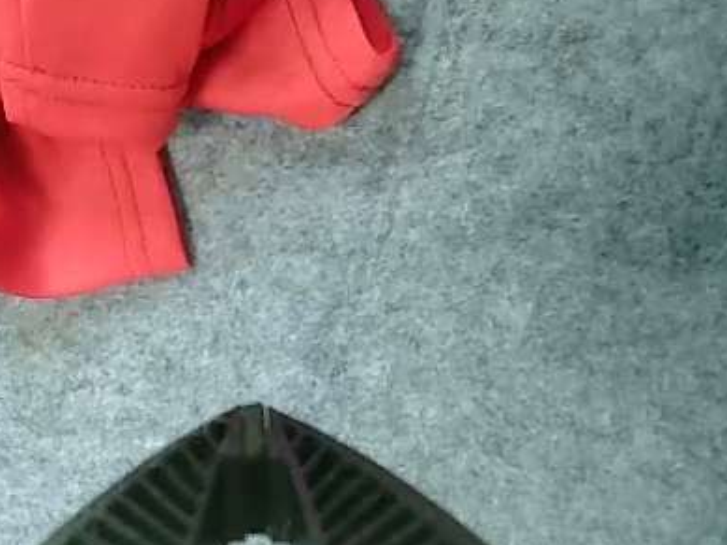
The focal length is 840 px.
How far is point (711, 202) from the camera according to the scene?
235 mm

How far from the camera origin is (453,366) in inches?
9.61

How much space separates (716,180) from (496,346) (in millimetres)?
74

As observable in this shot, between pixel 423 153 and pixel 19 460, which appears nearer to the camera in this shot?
pixel 423 153

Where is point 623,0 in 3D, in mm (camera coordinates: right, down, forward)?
(70, -73, 235)

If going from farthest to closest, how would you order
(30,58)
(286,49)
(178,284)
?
1. (178,284)
2. (286,49)
3. (30,58)

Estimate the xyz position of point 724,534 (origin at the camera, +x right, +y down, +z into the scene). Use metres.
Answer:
(0.097, 0.071, 0.234)

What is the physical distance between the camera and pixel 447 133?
24.2 centimetres

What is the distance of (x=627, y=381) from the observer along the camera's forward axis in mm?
238

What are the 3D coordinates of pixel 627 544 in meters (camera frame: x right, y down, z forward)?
(0.072, 0.075, 0.237)

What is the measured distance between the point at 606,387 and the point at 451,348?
1.72 inches

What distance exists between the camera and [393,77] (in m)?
0.244

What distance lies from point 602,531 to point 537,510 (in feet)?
0.059

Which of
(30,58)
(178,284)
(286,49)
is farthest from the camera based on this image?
(178,284)

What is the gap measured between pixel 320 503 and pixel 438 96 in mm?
157

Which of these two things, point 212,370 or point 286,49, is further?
point 212,370

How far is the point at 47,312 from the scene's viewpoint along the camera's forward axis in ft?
0.864

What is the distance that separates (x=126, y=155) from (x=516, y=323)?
0.411 feet

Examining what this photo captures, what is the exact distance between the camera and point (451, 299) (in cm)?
24.4

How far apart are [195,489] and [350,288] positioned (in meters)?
0.138

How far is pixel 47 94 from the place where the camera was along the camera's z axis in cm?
21.3

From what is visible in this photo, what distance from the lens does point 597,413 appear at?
0.783 feet

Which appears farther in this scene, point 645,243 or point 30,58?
point 645,243
